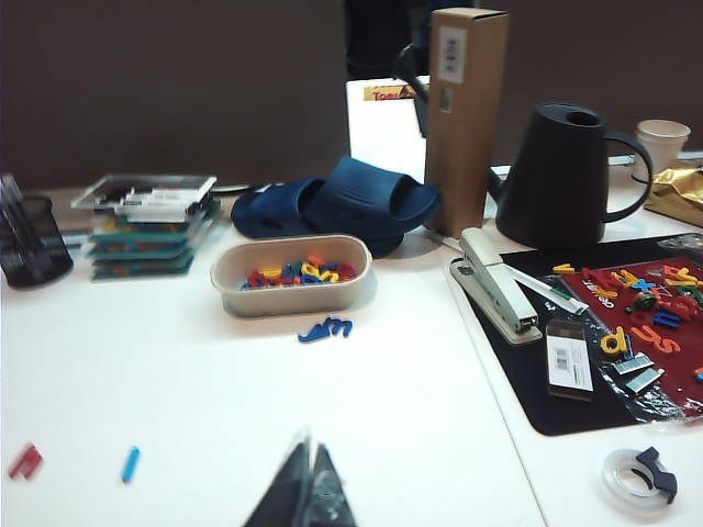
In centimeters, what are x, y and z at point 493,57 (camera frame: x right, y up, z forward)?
(16.5, 24.8, 60.9)

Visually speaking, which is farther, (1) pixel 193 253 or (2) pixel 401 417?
(1) pixel 193 253

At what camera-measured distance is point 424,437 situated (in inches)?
17.60

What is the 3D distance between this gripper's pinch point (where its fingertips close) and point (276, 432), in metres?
0.39

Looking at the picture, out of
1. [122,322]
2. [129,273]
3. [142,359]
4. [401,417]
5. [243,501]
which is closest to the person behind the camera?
[243,501]

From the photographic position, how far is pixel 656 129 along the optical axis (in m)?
0.82

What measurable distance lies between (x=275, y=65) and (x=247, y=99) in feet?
0.22

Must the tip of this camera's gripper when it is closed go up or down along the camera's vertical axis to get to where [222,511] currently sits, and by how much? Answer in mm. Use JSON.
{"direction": "down", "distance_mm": 160}

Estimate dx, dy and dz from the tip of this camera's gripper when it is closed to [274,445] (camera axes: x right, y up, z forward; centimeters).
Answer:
(-6.6, -12.6, 35.0)

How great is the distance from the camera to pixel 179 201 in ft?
2.32

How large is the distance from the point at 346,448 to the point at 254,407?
102mm

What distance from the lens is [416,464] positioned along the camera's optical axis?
42.4cm

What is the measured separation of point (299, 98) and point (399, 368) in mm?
469

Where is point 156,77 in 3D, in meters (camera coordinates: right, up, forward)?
(-0.297, 0.273, 0.742)

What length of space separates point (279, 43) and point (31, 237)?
1.411ft

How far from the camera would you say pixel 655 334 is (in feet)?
1.74

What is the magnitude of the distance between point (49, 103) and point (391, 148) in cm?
60.2

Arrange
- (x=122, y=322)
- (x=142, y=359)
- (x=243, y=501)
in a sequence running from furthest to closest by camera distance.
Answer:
(x=122, y=322) → (x=142, y=359) → (x=243, y=501)

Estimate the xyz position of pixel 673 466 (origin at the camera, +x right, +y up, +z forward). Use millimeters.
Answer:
(262, -169, 414)

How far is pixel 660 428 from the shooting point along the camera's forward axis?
1.458ft

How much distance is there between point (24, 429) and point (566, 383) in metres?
0.51

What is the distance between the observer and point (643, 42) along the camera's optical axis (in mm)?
777

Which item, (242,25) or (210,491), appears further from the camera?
(242,25)

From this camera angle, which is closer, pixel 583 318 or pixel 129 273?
pixel 583 318

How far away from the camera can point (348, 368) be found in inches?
20.51

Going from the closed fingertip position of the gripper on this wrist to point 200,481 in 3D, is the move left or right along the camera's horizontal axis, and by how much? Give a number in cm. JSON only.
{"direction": "left", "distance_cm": 12.2}

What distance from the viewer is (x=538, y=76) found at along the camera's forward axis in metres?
0.79
